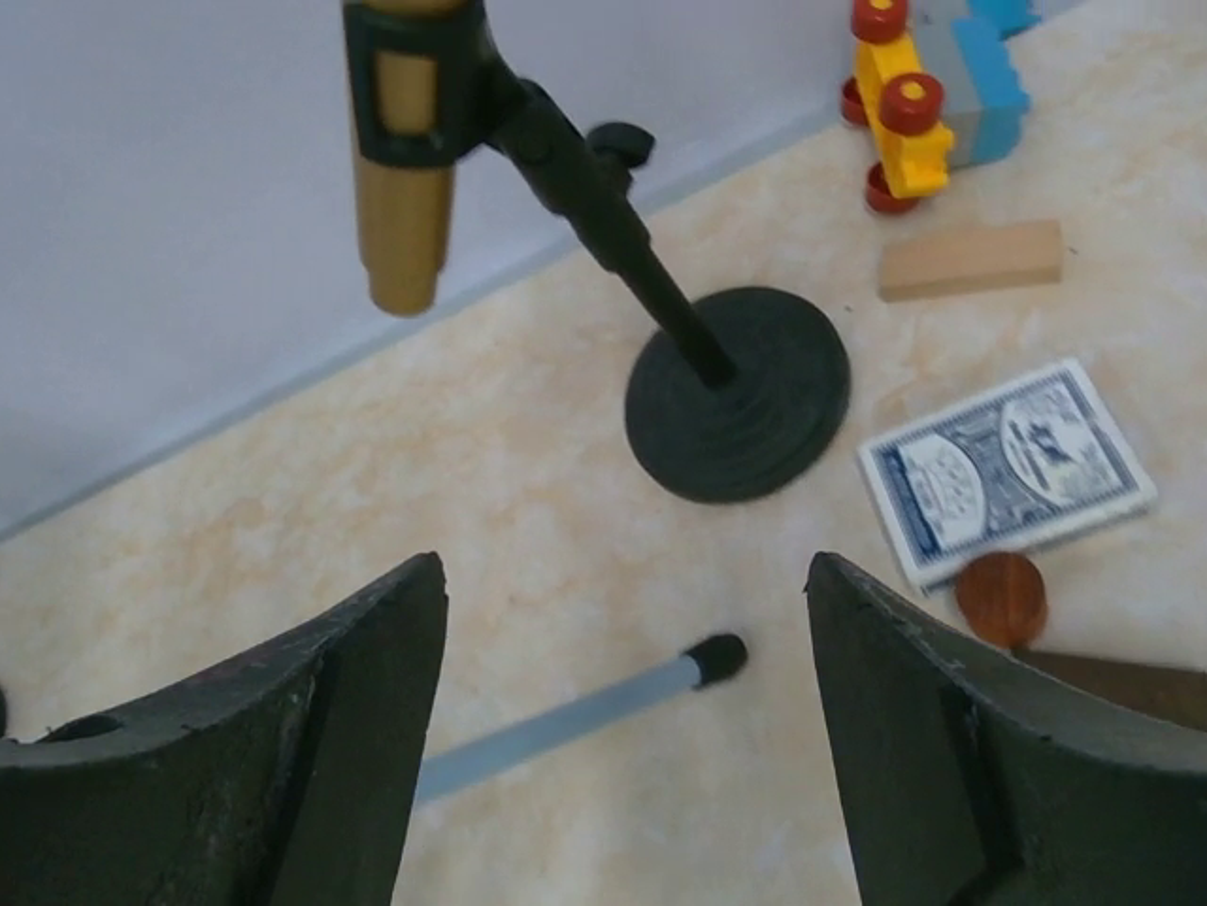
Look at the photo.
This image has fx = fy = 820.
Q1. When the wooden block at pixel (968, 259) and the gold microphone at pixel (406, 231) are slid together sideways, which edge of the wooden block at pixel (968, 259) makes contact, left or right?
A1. Left

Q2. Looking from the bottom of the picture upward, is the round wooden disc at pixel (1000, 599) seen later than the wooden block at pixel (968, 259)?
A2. No

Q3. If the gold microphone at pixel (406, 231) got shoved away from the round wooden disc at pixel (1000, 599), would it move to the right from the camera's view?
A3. No

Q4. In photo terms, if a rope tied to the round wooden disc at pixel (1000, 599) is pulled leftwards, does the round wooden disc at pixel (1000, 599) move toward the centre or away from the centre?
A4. Toward the centre

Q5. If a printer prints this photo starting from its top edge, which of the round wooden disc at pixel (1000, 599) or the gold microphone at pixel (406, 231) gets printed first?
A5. The gold microphone

